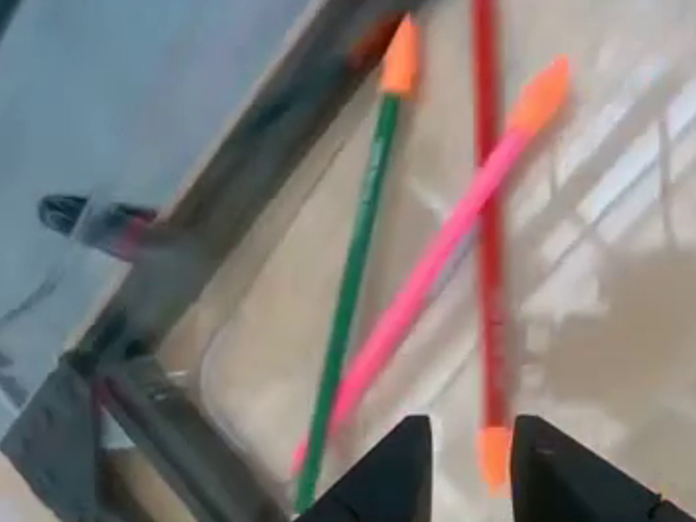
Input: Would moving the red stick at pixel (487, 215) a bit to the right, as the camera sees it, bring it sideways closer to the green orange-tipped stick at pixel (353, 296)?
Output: No
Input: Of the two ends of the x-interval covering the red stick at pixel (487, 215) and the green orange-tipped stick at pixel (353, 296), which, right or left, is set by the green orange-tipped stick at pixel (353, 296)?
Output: Left
